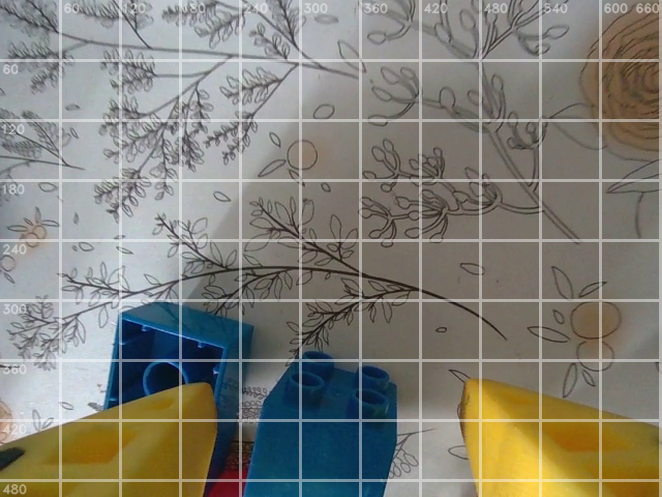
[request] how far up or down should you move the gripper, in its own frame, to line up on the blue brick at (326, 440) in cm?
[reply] 0.6cm down
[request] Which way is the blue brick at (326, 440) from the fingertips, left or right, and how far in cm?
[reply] 0.3cm to the left
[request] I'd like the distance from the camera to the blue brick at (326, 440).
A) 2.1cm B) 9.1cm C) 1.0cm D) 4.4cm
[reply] B) 9.1cm
